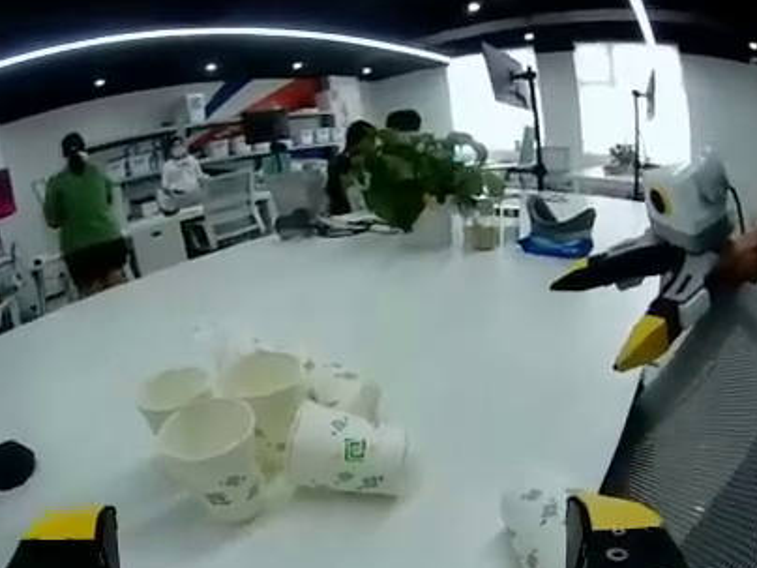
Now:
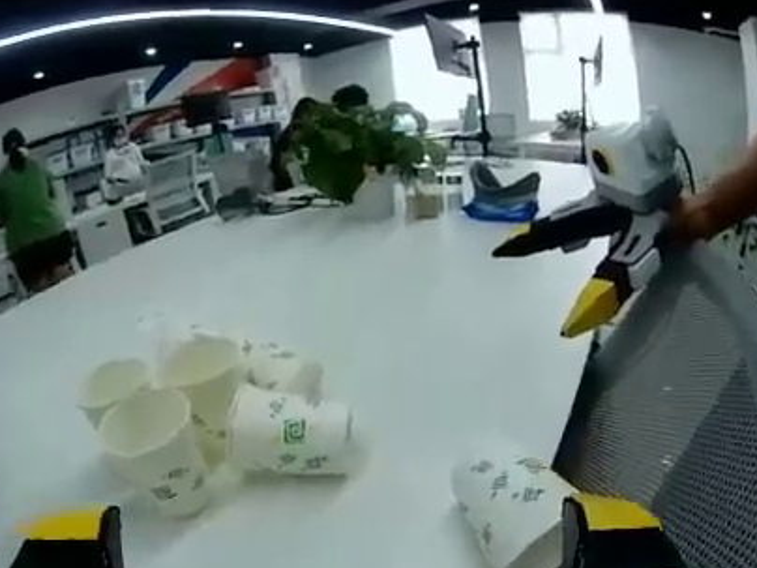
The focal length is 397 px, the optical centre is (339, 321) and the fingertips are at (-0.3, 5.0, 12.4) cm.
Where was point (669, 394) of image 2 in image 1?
[711, 434]
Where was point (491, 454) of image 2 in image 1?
[542, 483]
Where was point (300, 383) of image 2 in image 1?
[361, 404]
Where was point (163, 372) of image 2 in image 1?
[225, 382]
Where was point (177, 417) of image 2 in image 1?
[240, 427]
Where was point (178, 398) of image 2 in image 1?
[243, 409]
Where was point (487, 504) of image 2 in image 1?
[535, 530]
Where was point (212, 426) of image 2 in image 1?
[272, 439]
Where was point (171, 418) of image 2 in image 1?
[233, 428]
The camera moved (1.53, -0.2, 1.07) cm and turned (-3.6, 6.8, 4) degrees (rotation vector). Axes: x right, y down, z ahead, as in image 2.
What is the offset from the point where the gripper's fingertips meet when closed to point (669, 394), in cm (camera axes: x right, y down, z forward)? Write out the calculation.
Same point in image 1: (711, 434)
Lens distortion: too large to triangulate
Depth by eye ~ 21.7 cm
Right of the camera ~ 24.8 cm
Down from the camera ~ 5.5 cm
Offset = (right, down, depth) - fingertips = (24.8, 5.5, 21.7) - (-0.3, 5.0, 12.4) = (25.1, 0.5, 9.3) cm
Is that point where the fingertips would close? no
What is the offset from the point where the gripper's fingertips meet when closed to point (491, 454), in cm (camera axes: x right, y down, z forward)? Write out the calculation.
Same point in image 1: (542, 483)
Lens distortion: too large to triangulate
Depth by eye ~ 22.8 cm
Right of the camera ~ 9.6 cm
Down from the camera ~ 8.4 cm
Offset = (right, down, depth) - fingertips = (9.6, 8.4, 22.8) - (-0.3, 5.0, 12.4) = (9.9, 3.4, 10.4) cm
Is that point where the fingertips would close? no
